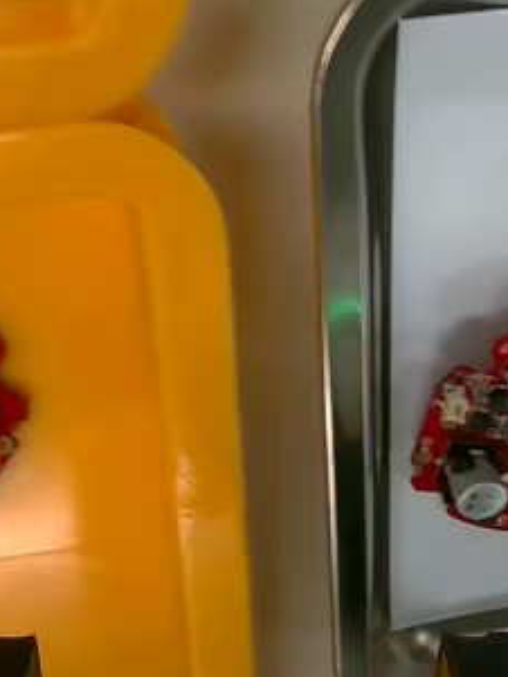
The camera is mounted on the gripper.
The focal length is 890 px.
1. Between point (491,169) and point (282,635), which is at greater depth? Answer in a sentence.
Point (282,635) is further.
2. Calculate the distance from point (122,291) to point (491,169). Tell me briefly.
About 110 mm.
3. From the camera, how far is point (122,291)? Tell me briefly.
About 251 mm from the camera.
